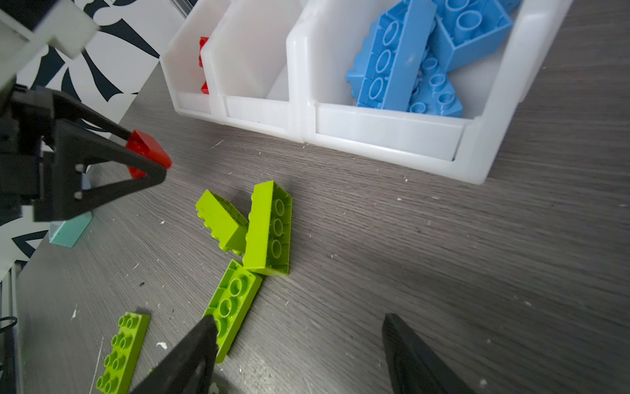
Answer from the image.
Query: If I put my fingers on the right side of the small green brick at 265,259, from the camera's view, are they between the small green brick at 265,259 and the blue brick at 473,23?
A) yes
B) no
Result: A
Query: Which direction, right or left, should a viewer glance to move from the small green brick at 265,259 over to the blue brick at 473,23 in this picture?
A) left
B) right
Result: B
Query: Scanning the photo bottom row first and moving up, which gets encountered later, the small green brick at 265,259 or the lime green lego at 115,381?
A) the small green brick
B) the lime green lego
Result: A
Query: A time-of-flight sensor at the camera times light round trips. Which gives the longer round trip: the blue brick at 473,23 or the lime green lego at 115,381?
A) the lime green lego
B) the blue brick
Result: A
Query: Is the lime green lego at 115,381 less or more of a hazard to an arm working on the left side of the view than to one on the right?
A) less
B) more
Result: B
